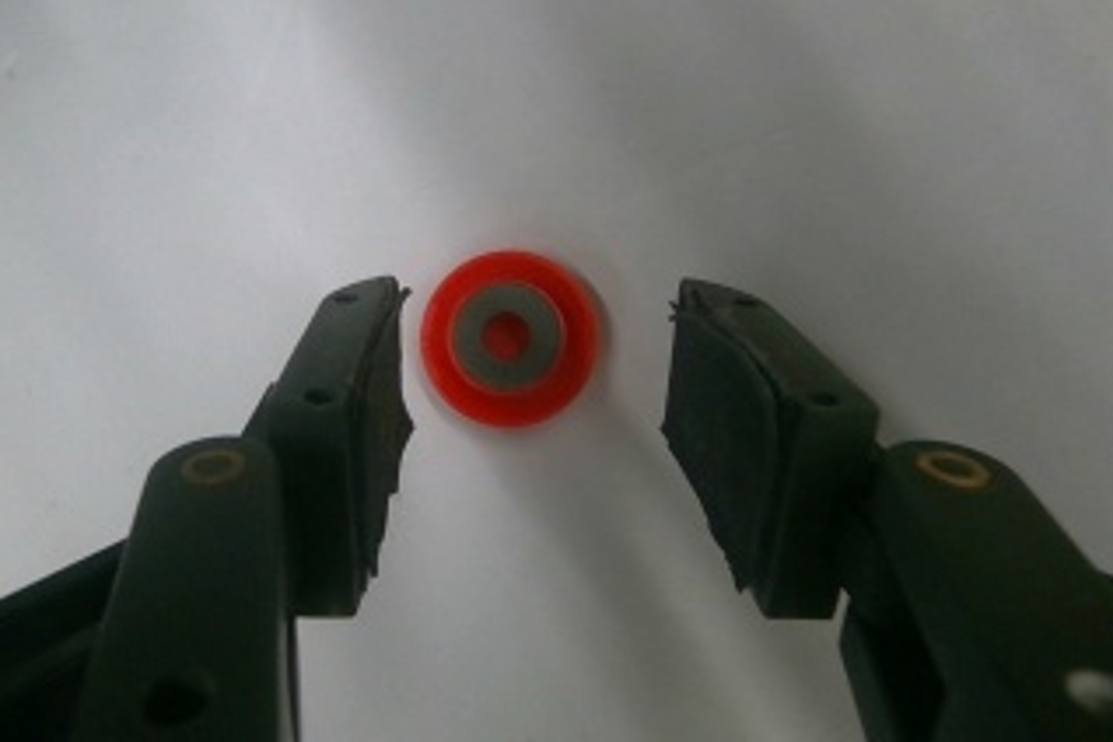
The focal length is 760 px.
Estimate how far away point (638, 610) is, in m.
0.125
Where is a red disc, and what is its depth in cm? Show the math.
Position in the image: (509, 316)
Opposite edges: (421, 339), (596, 339)
Size in the image = 596 - 421 = 175 px
Physical size ≈ 2.9 cm
Depth = focal length × physical size / size in the image = 760 × 2.9 / 175 = 12.6 cm
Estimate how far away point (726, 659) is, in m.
0.123
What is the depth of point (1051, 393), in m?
0.119
